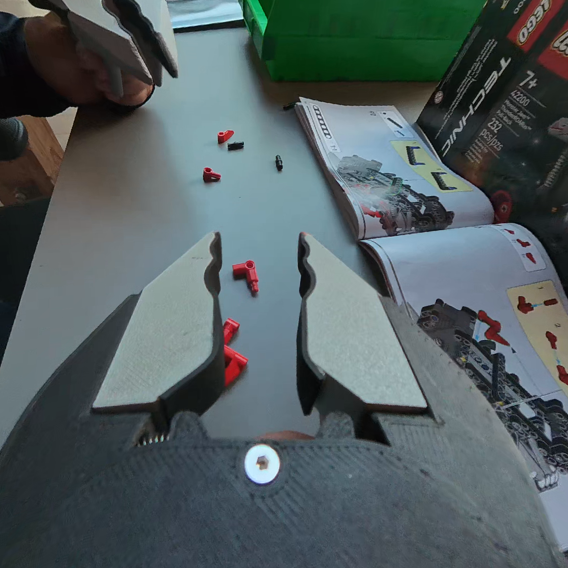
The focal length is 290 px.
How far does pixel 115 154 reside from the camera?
9.80 inches

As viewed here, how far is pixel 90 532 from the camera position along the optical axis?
4.3 cm

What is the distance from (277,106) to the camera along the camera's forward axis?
0.326m

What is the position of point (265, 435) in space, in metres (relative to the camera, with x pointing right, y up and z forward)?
(-0.011, -0.078, 0.160)

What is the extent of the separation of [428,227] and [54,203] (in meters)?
0.302

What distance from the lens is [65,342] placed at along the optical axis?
0.165m

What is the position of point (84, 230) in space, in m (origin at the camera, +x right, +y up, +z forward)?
(-0.150, 0.041, 0.204)

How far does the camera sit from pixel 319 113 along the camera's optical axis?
307 mm

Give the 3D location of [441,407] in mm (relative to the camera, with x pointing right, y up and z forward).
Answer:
(33, -26, 68)

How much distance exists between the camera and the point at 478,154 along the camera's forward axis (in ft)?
0.874

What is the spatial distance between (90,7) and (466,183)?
32.1cm

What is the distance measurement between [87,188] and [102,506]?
251mm

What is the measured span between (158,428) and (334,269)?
0.240 ft

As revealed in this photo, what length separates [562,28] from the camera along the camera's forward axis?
7.70 inches

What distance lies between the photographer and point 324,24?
30.6cm

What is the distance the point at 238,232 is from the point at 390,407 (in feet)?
0.596

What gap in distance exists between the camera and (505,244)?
22.9 cm

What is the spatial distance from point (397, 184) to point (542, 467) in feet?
0.681
